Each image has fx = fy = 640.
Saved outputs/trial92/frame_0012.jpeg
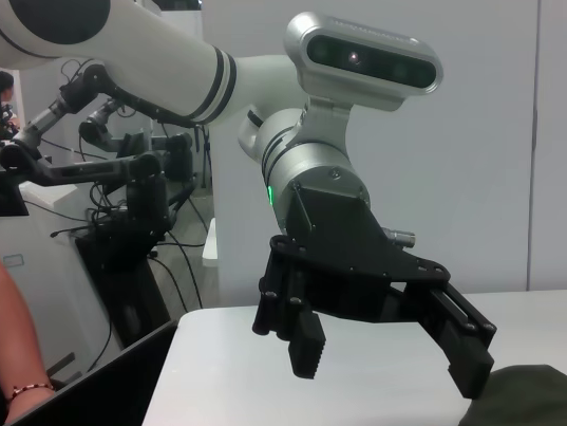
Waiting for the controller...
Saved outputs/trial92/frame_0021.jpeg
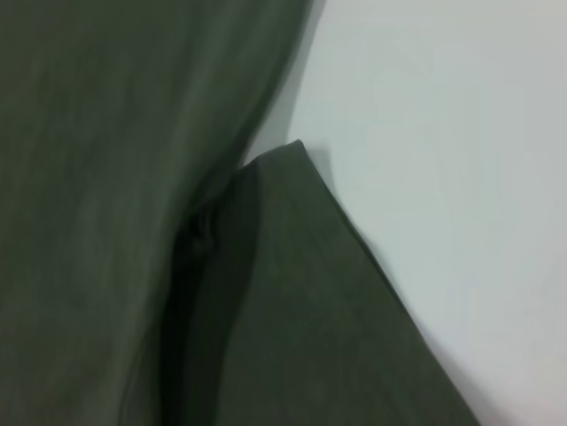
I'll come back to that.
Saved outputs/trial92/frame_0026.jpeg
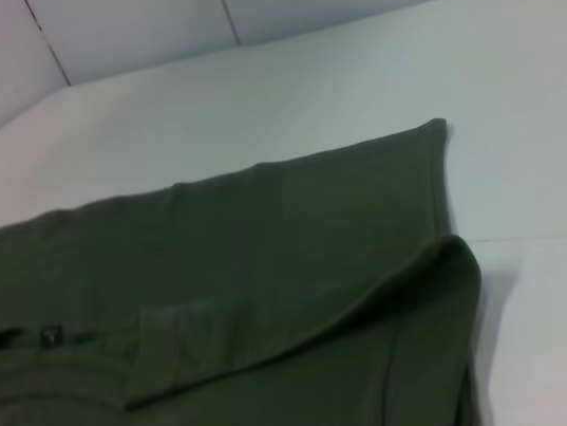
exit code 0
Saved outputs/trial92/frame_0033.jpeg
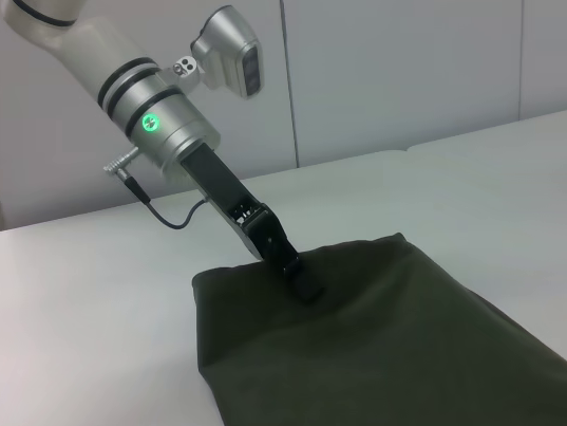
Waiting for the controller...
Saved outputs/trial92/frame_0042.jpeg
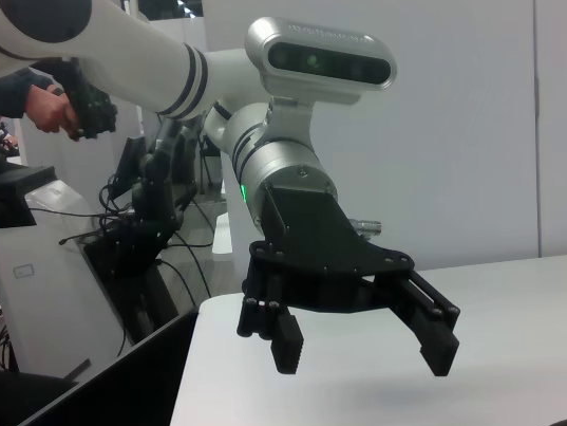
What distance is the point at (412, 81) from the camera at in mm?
770
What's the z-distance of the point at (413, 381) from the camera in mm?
531
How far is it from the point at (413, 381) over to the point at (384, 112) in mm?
362
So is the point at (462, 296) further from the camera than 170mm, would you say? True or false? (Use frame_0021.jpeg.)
True
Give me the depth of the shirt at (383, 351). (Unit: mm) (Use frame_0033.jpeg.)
472
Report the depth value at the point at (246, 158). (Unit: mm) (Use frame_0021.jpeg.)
267
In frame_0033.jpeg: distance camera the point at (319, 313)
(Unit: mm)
533
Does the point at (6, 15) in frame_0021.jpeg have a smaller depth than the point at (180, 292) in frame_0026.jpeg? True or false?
True
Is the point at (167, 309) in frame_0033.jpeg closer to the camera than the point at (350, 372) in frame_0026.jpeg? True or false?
False
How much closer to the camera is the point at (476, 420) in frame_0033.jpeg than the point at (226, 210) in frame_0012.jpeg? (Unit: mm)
410
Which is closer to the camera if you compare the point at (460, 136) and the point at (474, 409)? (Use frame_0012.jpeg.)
point at (474, 409)
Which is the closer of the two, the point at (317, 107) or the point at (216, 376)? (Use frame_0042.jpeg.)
point at (216, 376)
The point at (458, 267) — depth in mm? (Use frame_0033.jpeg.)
579
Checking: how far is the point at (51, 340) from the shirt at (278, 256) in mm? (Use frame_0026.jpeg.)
169
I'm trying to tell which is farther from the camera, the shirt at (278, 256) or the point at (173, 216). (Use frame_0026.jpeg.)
point at (173, 216)
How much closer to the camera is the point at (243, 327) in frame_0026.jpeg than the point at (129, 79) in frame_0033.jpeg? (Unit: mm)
103
